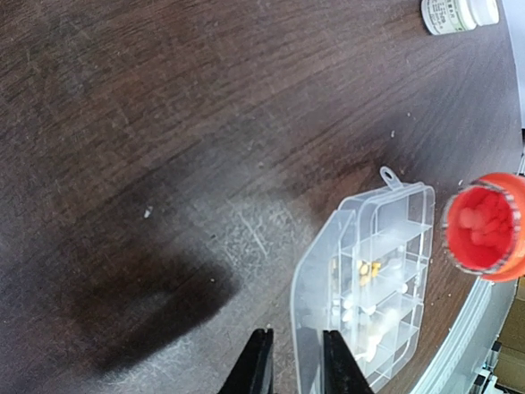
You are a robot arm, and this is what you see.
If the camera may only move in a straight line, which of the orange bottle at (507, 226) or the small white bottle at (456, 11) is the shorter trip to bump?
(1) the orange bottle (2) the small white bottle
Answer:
1
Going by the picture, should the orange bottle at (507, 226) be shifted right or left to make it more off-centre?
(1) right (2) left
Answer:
1
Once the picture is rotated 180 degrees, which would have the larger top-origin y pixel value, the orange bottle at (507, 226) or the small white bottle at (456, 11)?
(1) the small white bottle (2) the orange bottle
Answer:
1
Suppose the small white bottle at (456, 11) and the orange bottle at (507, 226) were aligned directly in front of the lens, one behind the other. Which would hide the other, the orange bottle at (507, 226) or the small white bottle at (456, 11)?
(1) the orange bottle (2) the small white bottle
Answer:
1
